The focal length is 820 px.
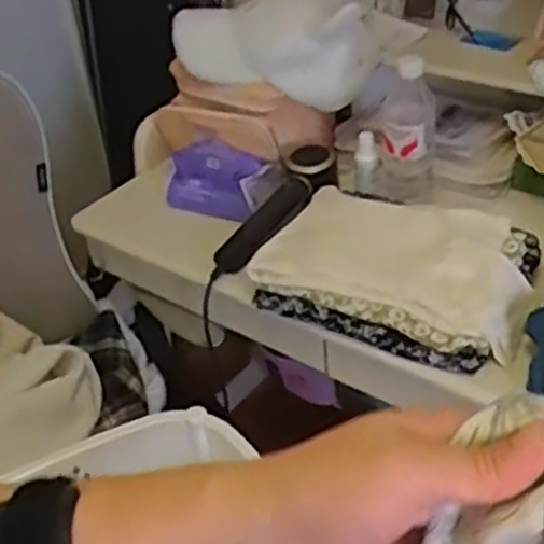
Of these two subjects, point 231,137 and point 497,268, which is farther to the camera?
point 231,137

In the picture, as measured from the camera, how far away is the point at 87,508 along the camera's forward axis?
30.9 cm

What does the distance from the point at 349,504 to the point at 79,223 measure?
1025 millimetres

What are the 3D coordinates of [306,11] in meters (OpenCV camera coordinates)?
(0.047, -0.352, 1.126)

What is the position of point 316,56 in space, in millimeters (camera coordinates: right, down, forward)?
(61, -296, 1145)

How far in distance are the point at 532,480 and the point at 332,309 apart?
675mm

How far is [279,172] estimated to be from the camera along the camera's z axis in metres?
1.18

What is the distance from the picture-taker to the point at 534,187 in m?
1.10

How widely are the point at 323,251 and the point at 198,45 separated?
38.7cm

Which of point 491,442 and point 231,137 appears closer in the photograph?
point 491,442

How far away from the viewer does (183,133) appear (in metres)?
1.27

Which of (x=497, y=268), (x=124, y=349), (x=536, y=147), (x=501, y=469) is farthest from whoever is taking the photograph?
(x=124, y=349)

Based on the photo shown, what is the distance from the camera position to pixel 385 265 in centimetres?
94.9

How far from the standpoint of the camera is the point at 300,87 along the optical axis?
1164mm

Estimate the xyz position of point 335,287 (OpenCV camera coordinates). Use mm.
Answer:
(73, 18, 937)

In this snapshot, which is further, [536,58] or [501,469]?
[536,58]

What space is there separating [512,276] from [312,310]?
0.748 ft

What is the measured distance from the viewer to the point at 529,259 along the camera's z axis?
953mm

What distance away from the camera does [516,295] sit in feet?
3.01

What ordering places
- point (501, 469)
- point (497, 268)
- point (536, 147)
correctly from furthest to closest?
1. point (536, 147)
2. point (497, 268)
3. point (501, 469)

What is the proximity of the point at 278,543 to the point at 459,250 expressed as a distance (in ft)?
2.29

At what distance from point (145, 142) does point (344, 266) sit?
18.58 inches

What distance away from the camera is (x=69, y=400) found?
1126 mm
